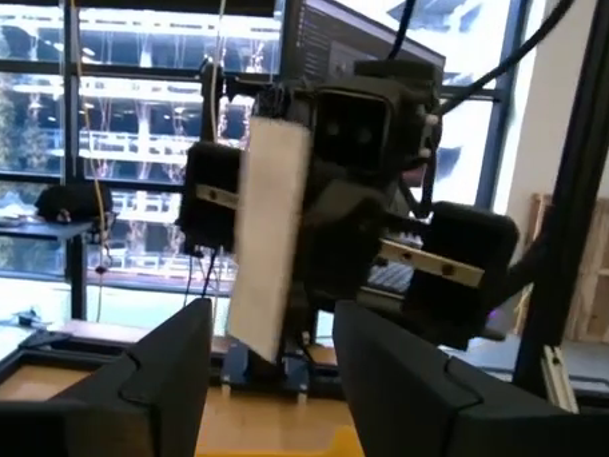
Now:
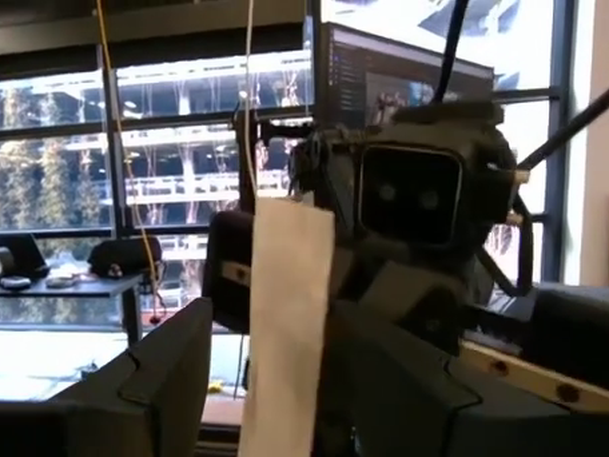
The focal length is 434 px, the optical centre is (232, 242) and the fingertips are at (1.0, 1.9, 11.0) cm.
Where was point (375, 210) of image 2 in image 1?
[323, 142]
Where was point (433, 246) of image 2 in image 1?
[366, 172]
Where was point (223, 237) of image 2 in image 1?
[199, 161]
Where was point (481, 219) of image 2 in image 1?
[401, 153]
